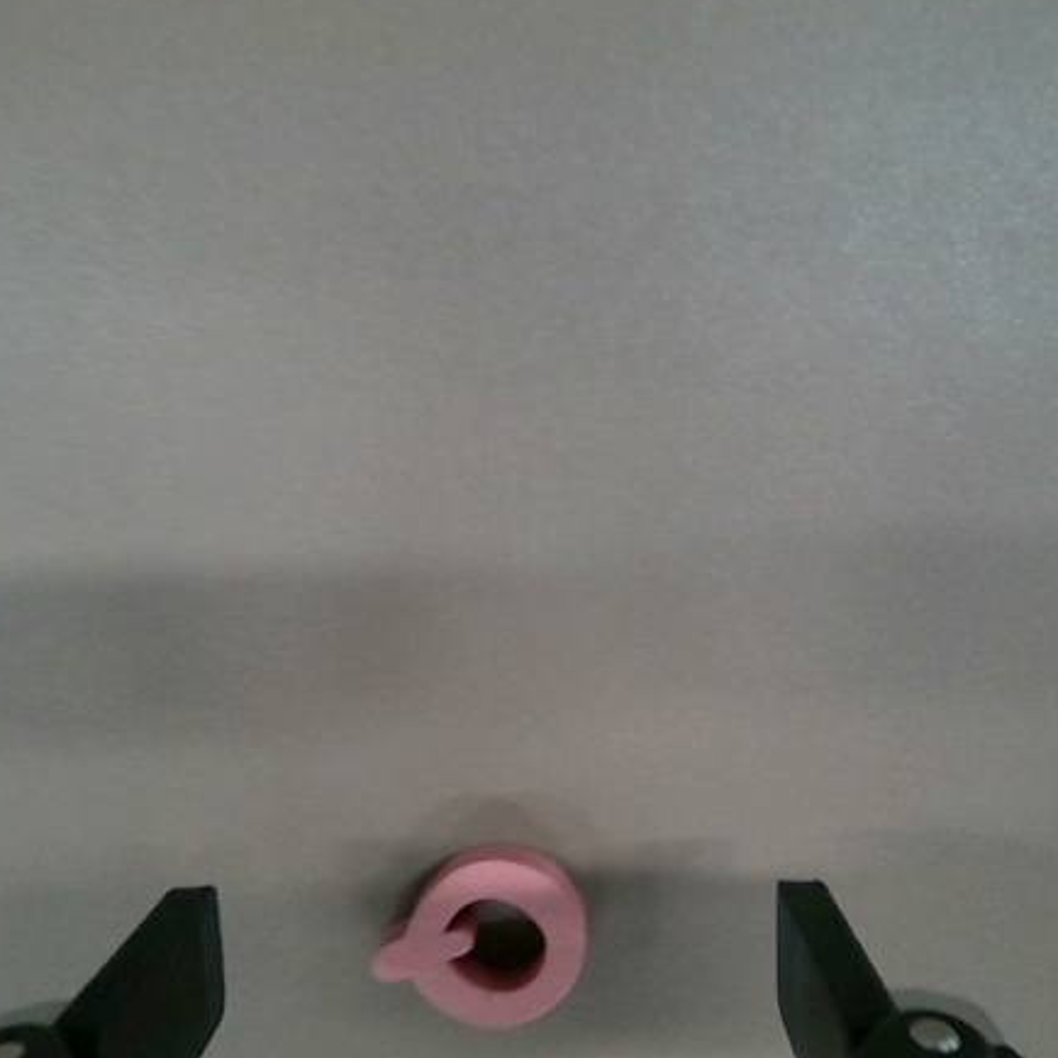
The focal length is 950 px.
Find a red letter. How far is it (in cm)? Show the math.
Location: (539, 973)
Edge pixels: (450, 1014), (538, 851)
Apparent size = sqrt((538 - 450)^2 + (1014 - 851)^2) = 185 px
Physical size: about 3.5 cm
Distance = focal length * physical size / apparent size = 950 * 3.5 / 185 = 18.0 cm
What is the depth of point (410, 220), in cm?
16.3
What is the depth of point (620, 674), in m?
0.174
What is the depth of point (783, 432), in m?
0.168
